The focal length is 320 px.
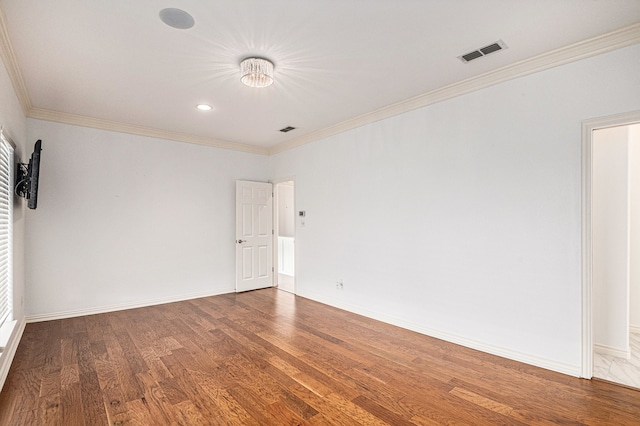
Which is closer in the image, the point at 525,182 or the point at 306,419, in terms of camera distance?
the point at 306,419

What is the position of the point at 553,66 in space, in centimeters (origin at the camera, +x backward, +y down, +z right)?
(-276, -128, 204)

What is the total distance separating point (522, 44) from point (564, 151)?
3.17 ft

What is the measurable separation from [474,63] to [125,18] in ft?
9.46

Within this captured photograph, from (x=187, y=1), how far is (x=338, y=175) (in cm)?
309

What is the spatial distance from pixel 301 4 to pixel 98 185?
3982 mm

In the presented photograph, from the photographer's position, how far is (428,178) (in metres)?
3.64

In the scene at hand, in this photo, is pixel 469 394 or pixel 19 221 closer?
pixel 469 394

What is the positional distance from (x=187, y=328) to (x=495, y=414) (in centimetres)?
330

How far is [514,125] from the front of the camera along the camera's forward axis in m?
2.98

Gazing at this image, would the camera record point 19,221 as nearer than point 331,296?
Yes

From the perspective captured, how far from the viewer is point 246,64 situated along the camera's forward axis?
2811 mm

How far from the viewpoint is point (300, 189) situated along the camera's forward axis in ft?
18.3

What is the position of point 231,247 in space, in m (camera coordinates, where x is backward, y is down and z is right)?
(-5.80, 0.63, -1.63)

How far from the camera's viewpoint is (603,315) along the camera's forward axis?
319 cm

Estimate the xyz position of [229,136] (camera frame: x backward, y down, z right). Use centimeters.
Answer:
(-542, -132, -156)

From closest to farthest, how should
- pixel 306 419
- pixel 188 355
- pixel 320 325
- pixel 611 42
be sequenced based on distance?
pixel 306 419, pixel 611 42, pixel 188 355, pixel 320 325

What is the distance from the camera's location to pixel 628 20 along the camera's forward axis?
2283 millimetres

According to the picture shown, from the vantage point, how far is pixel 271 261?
6.27 meters

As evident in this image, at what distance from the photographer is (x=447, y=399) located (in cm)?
234

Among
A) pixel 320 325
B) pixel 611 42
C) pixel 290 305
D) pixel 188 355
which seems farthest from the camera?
pixel 290 305

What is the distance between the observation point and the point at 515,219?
2.97 meters

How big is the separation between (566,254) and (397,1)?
8.01 ft
